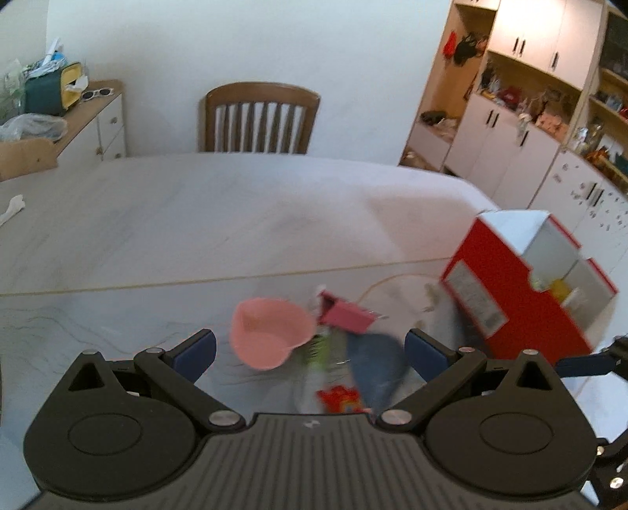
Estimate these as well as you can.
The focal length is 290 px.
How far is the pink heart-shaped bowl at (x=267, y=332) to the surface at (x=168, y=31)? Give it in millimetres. 1056 mm
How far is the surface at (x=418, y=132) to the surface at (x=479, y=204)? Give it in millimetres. 2619 mm
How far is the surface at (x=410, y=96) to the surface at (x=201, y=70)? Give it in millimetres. 915 mm
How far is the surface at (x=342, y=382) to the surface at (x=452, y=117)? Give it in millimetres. 3152 mm
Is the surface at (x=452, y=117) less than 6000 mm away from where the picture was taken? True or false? true
